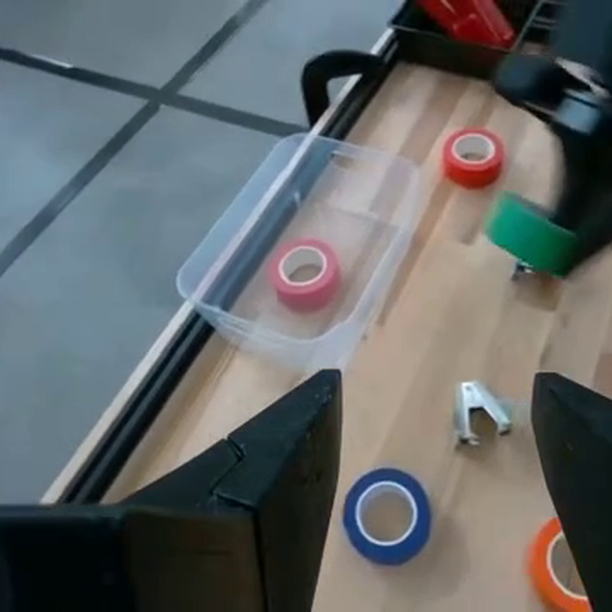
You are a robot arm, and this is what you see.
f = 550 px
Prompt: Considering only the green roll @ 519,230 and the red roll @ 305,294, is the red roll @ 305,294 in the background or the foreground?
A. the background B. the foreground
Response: A

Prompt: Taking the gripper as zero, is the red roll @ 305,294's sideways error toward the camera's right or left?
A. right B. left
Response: B

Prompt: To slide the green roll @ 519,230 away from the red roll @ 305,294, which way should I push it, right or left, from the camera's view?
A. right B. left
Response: A

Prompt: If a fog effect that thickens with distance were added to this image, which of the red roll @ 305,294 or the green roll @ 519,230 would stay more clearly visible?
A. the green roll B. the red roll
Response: A

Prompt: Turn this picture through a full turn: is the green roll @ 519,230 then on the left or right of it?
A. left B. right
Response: B

